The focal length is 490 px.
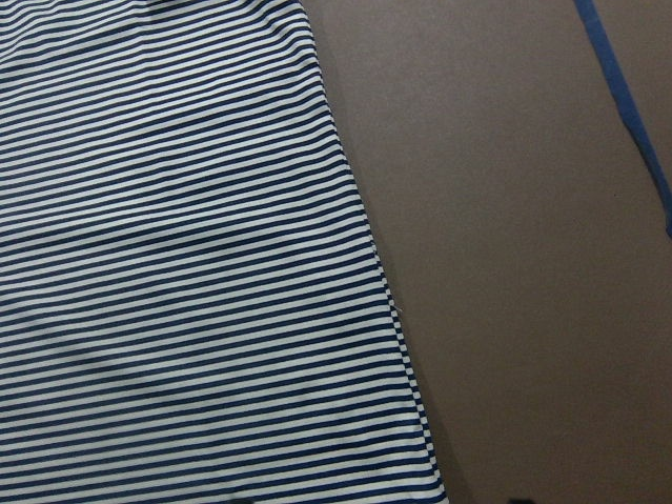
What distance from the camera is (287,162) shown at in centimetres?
28.9

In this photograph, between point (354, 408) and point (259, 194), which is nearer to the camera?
point (354, 408)

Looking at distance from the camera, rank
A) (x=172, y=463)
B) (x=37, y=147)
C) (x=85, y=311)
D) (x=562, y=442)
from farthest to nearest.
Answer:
(x=37, y=147)
(x=85, y=311)
(x=172, y=463)
(x=562, y=442)

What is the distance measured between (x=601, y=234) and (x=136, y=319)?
265 millimetres

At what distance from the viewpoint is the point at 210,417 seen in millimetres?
269

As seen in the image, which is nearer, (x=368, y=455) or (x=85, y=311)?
(x=368, y=455)

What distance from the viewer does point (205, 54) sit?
30.9cm

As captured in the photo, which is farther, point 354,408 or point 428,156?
point 428,156

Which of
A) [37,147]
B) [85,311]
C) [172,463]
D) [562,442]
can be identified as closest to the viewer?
[562,442]

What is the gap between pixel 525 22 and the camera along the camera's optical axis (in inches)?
11.24

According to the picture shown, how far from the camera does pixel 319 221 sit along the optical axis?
0.922 ft

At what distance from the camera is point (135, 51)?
12.39 inches

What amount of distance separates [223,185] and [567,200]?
0.645 feet

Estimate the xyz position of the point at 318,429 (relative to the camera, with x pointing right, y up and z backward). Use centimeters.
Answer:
(-1.0, -9.5, -26.1)

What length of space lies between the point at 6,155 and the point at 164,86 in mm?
113

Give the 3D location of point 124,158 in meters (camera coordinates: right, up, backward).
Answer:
(-0.131, 0.058, -0.303)

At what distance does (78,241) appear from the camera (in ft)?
0.975

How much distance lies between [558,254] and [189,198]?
21.4 centimetres

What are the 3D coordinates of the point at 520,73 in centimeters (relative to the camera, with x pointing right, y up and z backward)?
(10.7, 10.4, -28.1)

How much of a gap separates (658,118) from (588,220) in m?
0.070

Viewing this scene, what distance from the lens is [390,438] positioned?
25.5 cm

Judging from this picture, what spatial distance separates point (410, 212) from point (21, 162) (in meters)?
0.250

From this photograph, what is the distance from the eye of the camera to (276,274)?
0.279 m
